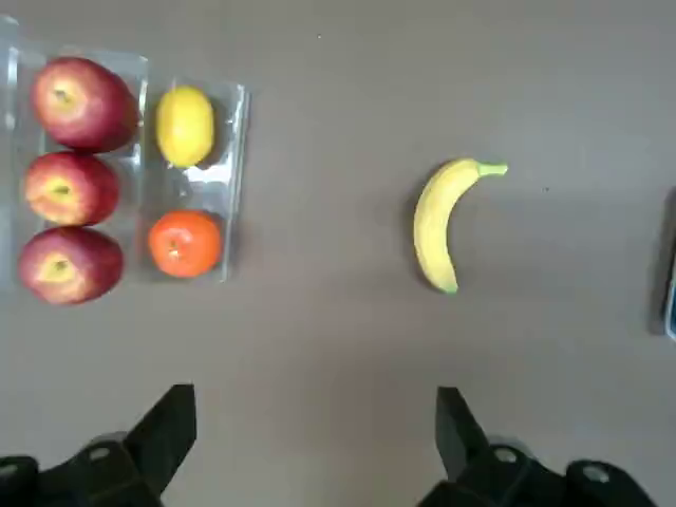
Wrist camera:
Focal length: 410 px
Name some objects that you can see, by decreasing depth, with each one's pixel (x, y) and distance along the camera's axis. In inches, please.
yellow banana: [439, 195]; 18.9 in
clear plastic tray: [150, 188]; 18.3 in
yellow lemon: [185, 116]; 16.6 in
red apple: [70, 264]; 14.6 in
red apple: [63, 188]; 14.3 in
red apple: [85, 106]; 13.8 in

